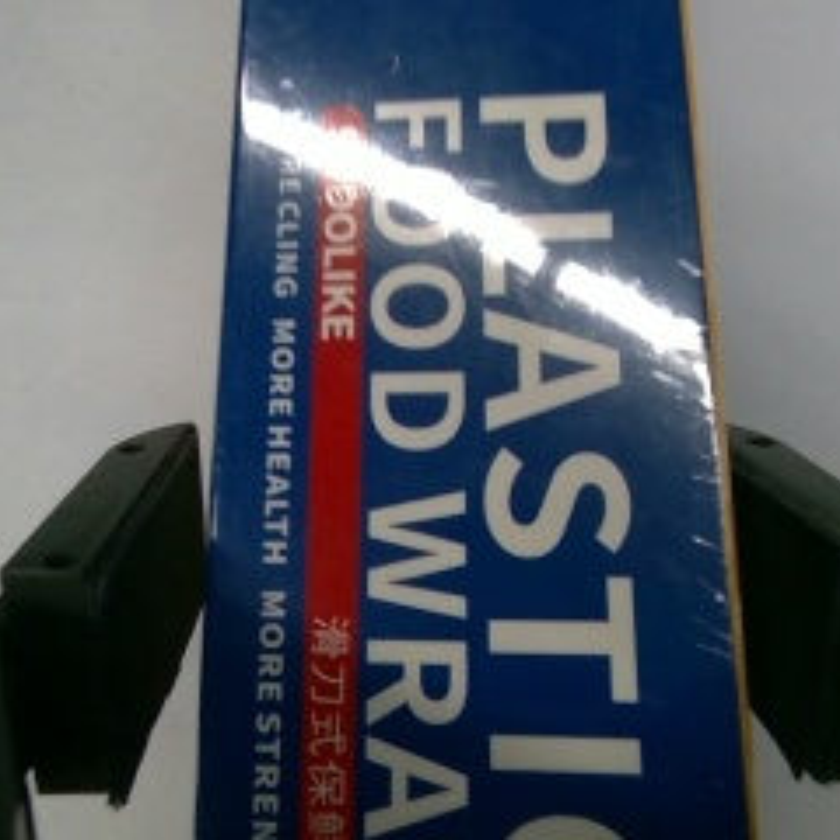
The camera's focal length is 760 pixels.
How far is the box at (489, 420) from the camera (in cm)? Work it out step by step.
Physical span ≈ 4.6 cm
Edges: (218, 420), (719, 420)
Span in pixels = 719 - 218 = 501 px
Depth = focal length · physical span / span in pixels = 760 · 4.6 / 501 = 7.0 cm
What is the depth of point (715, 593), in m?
0.063
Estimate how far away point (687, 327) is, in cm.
6.8
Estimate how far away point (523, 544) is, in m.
0.067
